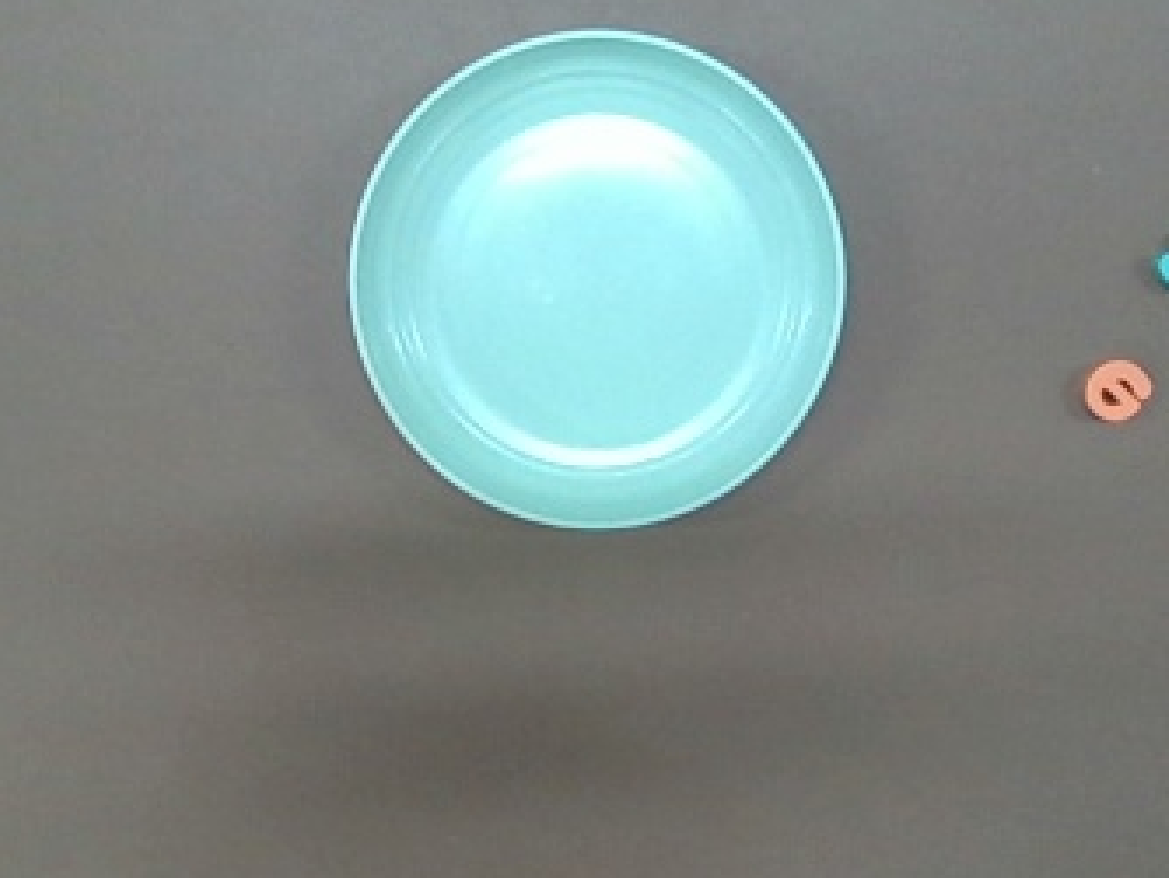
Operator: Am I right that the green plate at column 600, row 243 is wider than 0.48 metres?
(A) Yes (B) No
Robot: (B)
